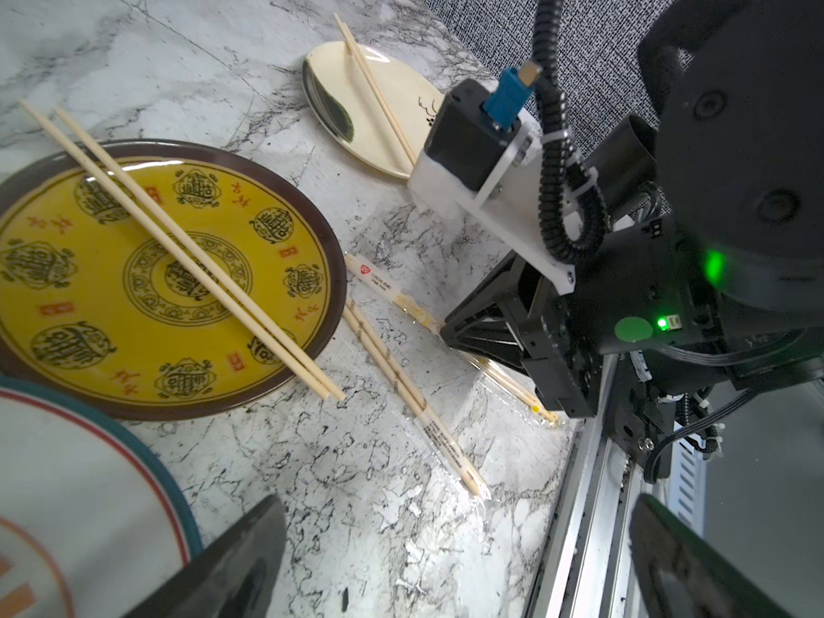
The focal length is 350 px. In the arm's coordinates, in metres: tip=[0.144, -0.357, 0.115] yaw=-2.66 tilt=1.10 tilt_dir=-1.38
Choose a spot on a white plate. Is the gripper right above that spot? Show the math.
White plate: at (70, 526)
Going straight down, the gripper lands at: (352, 524)
Error right in the picture ≈ -0.099 m
Error up in the picture ≈ -0.002 m
Picture right, in the arm's axes = (cos(yaw), sin(yaw)) = (cos(-2.66), sin(-2.66)) = (-0.886, -0.463)
Picture up, in the arm's axes = (-sin(yaw), cos(yaw)) = (0.463, -0.886)
Move = error right · picture right + error up · picture up = -0.099 · (-0.886, -0.463) + (-0.002) · (0.463, -0.886) = (0.087, 0.048) m
Goal = tip + move = (0.144, -0.357) + (0.087, 0.048) = (0.231, -0.309) m
Distance to move = √(0.087² + 0.048²) = 0.099 m
Lined up (within 0.02 m)? 0.099 ≥ 0.02, so no
